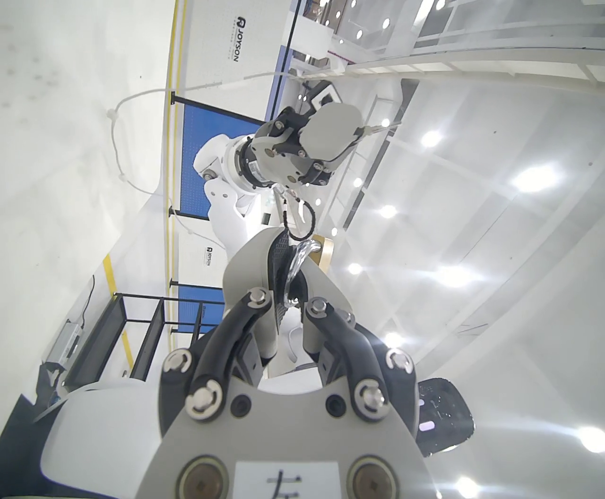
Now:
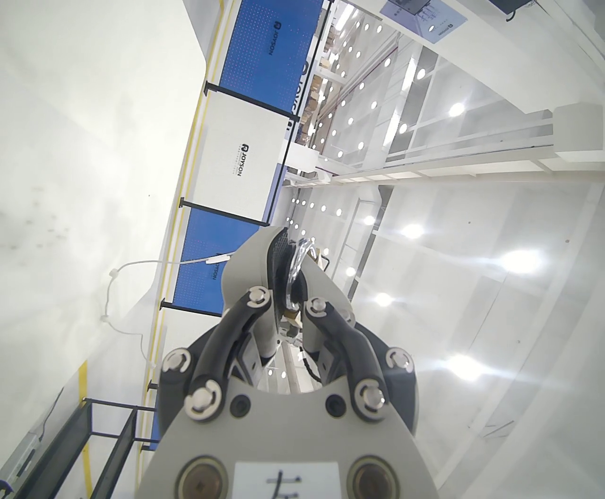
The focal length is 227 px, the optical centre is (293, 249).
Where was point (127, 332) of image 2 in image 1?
[141, 237]
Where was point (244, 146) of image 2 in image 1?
[240, 20]
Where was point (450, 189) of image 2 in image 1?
[482, 89]
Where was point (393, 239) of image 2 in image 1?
[408, 148]
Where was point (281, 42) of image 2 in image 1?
out of view
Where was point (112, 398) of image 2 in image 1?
[140, 291]
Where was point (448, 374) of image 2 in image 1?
[436, 281]
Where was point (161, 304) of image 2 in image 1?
[170, 211]
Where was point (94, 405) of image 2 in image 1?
[125, 298]
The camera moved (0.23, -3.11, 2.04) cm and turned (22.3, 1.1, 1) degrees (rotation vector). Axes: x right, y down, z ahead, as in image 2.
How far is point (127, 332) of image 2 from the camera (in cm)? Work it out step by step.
Same point in image 1: (141, 237)
Lens distortion: too large to triangulate
Depth by eye ≈ 226.4 cm
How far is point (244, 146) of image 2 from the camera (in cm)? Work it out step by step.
Same point in image 1: (240, 20)
Lens distortion: too large to triangulate
Depth by eye ≈ 287.5 cm
